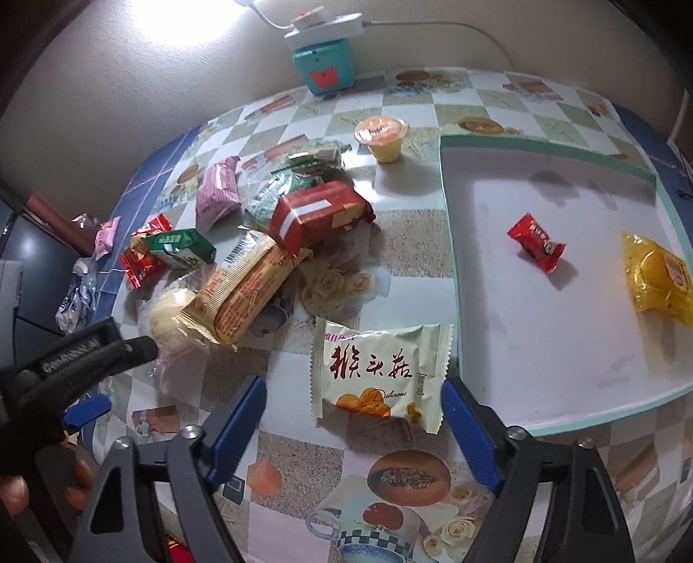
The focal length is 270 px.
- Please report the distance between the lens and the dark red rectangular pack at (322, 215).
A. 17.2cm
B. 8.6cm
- A
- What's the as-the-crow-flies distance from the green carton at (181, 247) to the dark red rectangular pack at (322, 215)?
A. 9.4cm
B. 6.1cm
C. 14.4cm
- C
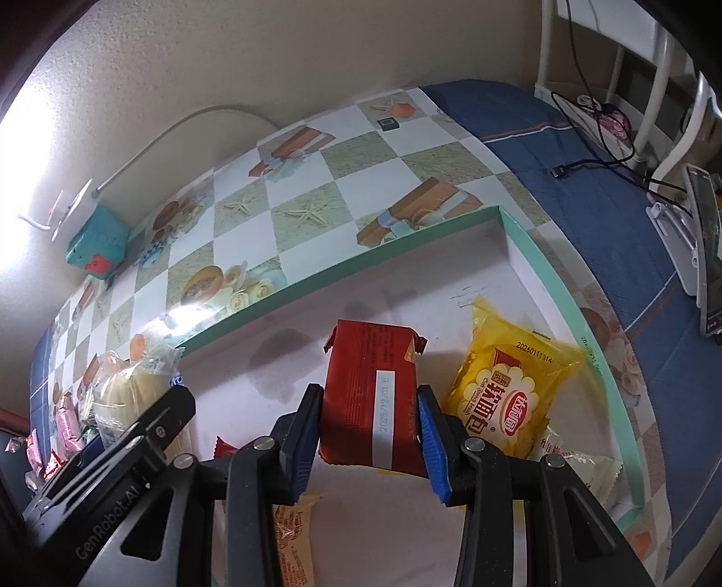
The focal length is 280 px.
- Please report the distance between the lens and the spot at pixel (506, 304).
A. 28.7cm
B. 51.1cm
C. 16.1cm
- C
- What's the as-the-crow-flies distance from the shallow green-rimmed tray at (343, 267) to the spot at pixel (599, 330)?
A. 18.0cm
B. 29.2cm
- A
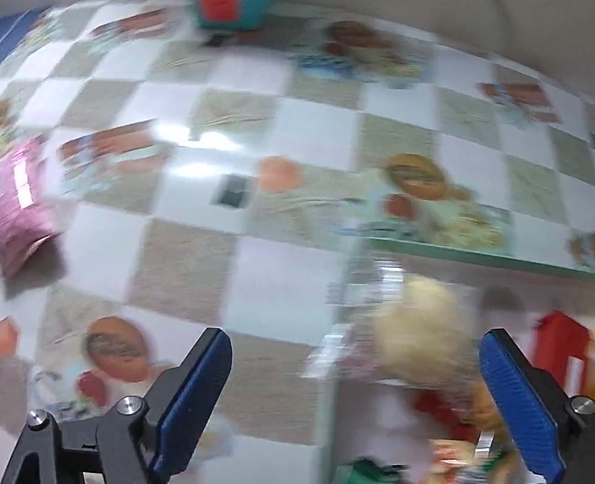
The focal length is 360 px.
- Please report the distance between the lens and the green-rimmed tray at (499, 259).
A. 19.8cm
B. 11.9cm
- A
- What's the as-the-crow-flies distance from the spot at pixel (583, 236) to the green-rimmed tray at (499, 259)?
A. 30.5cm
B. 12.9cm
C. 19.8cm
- B
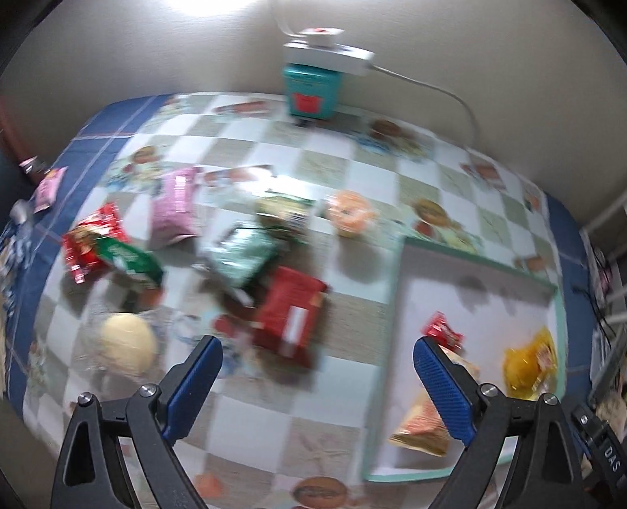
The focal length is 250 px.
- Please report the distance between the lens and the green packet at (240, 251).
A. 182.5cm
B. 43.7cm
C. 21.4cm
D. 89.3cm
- C
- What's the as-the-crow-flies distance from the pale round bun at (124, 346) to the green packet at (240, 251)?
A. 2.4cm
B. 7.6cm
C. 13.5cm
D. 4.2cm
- C
